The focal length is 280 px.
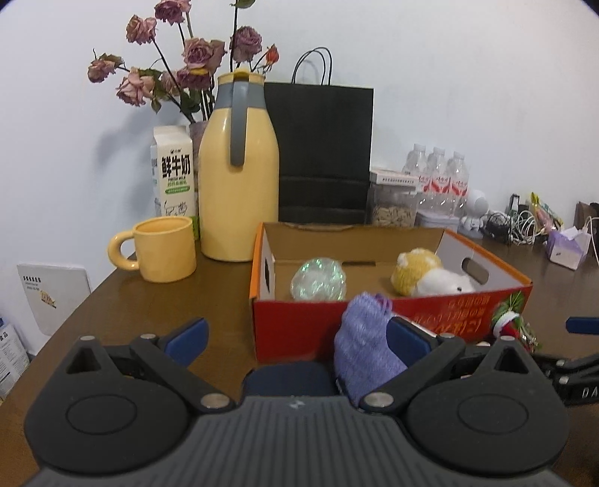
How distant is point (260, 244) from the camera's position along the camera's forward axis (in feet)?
1.114

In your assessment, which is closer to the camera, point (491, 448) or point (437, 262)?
point (491, 448)

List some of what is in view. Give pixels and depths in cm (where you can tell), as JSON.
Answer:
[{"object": "purple knitted pouch", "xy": [365, 348], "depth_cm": 17.6}, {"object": "red box", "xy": [413, 315]}]

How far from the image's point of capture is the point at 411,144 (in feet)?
2.131

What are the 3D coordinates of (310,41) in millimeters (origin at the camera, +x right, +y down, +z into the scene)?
(32, -510, 541)

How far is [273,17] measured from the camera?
1.671 ft

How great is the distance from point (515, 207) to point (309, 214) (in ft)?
2.247

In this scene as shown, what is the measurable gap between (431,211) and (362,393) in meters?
0.591

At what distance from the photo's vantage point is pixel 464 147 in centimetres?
65.5

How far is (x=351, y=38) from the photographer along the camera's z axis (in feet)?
1.773

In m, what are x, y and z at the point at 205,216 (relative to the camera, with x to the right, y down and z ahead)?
(-0.153, -0.056, 0.442)

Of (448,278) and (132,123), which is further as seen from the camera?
(132,123)

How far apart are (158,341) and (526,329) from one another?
1.116 ft

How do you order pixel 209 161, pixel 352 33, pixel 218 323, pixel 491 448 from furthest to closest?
pixel 352 33 → pixel 209 161 → pixel 218 323 → pixel 491 448

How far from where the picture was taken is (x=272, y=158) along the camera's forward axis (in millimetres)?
433

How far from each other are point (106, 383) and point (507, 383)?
108mm

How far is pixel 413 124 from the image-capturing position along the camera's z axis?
63.1 centimetres

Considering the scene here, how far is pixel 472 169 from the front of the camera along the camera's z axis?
2.229 feet
